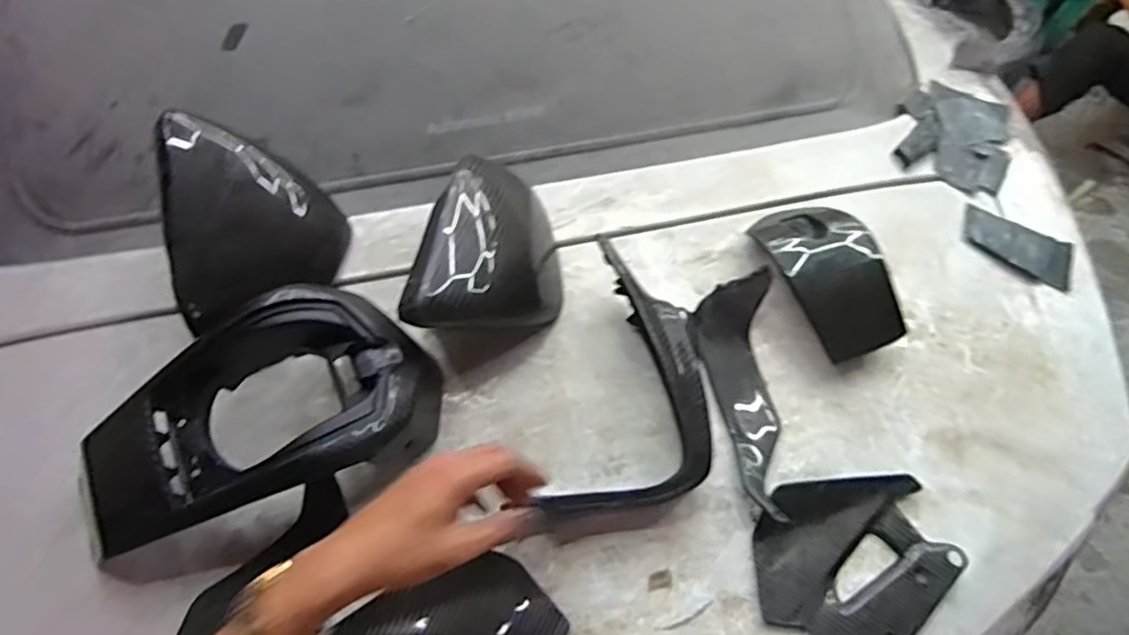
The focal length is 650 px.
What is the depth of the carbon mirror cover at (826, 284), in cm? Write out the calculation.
Edges: (791, 209), (883, 347)
True span ≈ 17.4 cm
Apparent span = sqrt((883 - 791)^2 + (347 - 209)^2) = 166 px
Distance = focal length * true span / apparent span = 650 * 17.4 / 166 = 68.1 cm
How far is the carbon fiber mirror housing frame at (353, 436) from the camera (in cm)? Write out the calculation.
Edges: (85, 484), (440, 370)
True span ≈ 31.1 cm
Apparent span = sqrt((440 - 85)^2 + (484 - 370)^2) = 373 px
Distance = focal length * true span / apparent span = 650 * 31.1 / 373 = 54.2 cm
